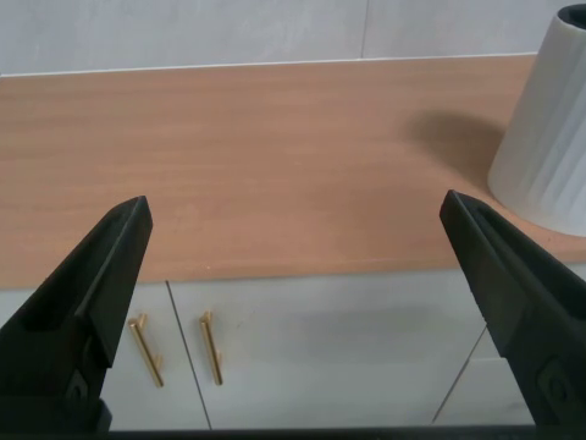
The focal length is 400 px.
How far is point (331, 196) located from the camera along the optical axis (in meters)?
0.51

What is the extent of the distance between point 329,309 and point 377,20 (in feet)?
2.16

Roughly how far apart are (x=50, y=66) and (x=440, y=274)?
88.3cm

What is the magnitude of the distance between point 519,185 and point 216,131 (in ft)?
1.41

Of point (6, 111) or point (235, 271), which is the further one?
point (6, 111)

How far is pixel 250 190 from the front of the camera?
0.51 m

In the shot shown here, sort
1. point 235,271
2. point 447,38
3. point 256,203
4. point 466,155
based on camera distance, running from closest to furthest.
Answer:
1. point 235,271
2. point 256,203
3. point 466,155
4. point 447,38

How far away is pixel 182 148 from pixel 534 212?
0.47 meters

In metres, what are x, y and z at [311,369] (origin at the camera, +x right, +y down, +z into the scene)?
(0.028, 0.226, 0.596)

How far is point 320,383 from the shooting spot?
633mm

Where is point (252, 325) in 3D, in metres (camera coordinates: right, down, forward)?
(-0.052, 0.133, 0.493)

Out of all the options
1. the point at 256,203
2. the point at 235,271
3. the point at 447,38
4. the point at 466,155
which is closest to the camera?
the point at 235,271

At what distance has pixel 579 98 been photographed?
38.6 centimetres

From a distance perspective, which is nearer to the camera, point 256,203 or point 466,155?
point 256,203

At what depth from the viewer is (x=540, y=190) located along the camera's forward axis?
446 mm

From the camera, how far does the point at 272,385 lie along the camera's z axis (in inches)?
24.79

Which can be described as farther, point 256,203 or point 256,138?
point 256,138

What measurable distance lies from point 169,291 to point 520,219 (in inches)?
16.23

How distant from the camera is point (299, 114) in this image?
0.69 m

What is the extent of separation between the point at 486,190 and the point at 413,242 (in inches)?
6.25

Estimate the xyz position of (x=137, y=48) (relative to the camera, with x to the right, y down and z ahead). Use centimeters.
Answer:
(-33.3, -36.7, 82.2)

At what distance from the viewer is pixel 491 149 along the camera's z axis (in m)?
0.61

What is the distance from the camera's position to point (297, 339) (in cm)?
52.7
